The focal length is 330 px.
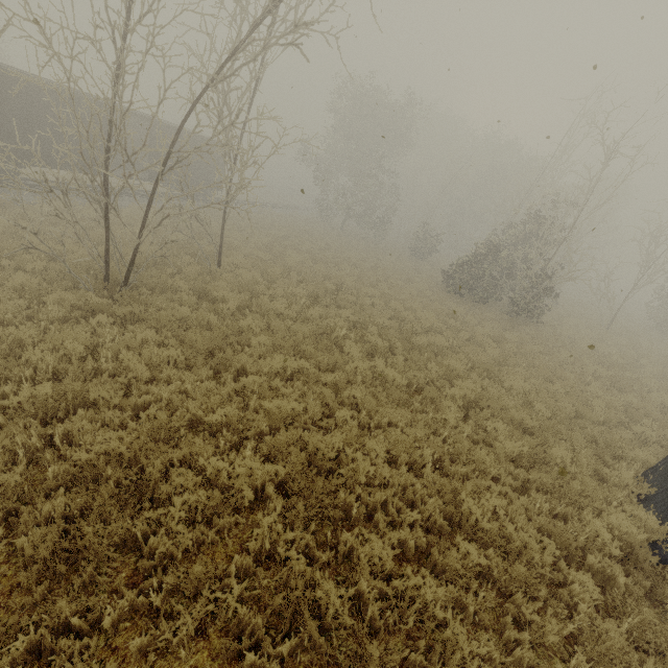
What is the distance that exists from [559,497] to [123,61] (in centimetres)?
1179

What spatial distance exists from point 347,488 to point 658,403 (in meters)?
12.4

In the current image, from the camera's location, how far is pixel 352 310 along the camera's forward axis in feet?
41.1

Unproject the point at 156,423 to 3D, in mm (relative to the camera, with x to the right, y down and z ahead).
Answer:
(-2754, 1381, 5168)

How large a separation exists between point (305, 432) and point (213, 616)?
2.84 meters

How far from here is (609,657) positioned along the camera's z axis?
4.07 metres

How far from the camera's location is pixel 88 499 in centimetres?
397

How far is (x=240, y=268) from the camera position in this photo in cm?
1341

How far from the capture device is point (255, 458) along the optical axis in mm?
5039

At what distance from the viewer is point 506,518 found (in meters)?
5.57

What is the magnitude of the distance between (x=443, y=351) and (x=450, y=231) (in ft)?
110

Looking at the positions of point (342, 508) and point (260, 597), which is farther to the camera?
point (342, 508)

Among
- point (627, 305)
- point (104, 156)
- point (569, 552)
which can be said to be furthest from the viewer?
point (627, 305)

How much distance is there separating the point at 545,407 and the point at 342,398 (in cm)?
634

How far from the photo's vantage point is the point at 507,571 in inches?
183

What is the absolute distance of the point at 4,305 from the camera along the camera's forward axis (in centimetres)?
735

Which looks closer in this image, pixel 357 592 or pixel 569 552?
pixel 357 592

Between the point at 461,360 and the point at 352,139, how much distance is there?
2518cm

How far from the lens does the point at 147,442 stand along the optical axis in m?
5.12

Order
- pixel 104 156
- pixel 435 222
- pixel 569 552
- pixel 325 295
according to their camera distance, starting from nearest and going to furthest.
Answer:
pixel 569 552 < pixel 104 156 < pixel 325 295 < pixel 435 222

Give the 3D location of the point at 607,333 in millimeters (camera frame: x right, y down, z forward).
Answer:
(16637, -32, 20281)

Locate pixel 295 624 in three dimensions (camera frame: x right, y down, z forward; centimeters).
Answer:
(-40, 306, 352)
